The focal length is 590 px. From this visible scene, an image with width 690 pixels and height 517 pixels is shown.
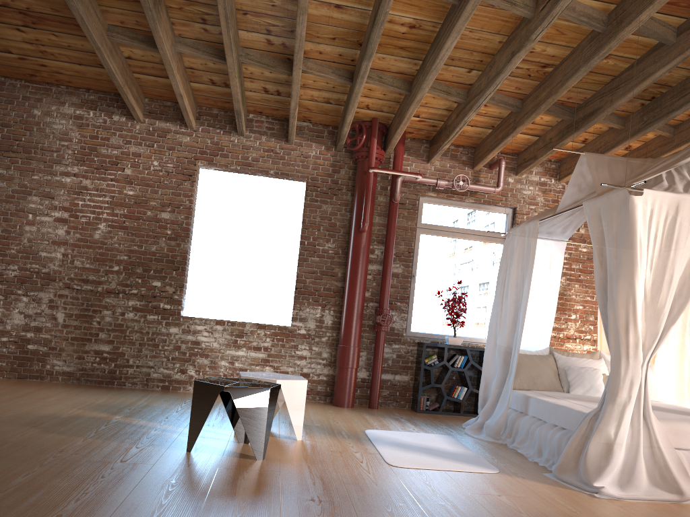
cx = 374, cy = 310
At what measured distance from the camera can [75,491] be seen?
2978 mm

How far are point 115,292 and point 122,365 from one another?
0.84 metres

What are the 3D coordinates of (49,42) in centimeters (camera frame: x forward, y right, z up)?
(580, -318, 261)

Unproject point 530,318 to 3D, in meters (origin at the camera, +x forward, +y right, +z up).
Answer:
(6.31, 1.66, -0.09)

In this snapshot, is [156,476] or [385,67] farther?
[385,67]

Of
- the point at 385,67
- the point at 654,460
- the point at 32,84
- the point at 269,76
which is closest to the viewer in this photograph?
the point at 654,460

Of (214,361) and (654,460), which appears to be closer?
(654,460)

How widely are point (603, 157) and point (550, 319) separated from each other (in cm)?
191

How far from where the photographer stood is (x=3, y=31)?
18.6 ft

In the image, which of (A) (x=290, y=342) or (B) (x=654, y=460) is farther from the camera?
(A) (x=290, y=342)

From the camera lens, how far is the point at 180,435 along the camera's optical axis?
4.54 meters

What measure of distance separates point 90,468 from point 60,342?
12.8 ft

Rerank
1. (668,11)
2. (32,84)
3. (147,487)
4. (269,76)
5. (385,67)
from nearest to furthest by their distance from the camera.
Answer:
(147,487) → (668,11) → (385,67) → (269,76) → (32,84)

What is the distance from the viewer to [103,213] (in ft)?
22.4

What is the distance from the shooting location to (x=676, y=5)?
439cm

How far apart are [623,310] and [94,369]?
565 centimetres

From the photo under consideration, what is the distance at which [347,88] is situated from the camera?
20.4 ft

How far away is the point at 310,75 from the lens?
19.6 ft

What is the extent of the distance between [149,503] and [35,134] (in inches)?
219

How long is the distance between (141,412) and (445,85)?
426 cm

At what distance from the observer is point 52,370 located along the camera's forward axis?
22.1 feet

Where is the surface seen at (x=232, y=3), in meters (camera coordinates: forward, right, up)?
(4.65, -1.13, 2.41)

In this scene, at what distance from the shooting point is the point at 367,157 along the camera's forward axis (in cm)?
703
